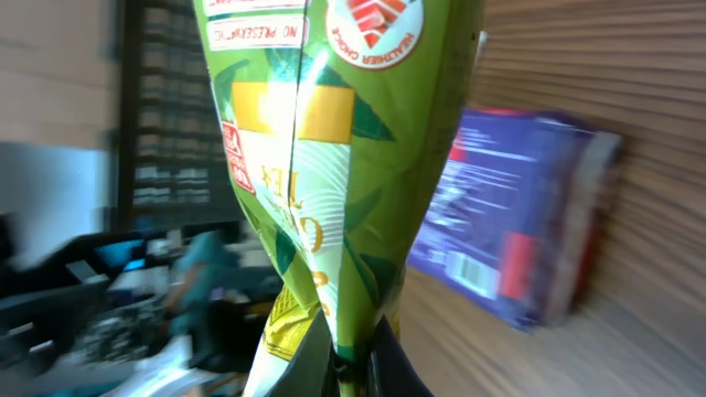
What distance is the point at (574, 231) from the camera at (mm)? 202 mm
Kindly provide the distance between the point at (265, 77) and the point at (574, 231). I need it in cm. 20.1 cm
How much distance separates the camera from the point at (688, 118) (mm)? 182 mm
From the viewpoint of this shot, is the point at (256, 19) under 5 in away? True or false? true
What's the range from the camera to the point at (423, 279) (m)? 0.343 m
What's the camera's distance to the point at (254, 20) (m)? 0.068 m
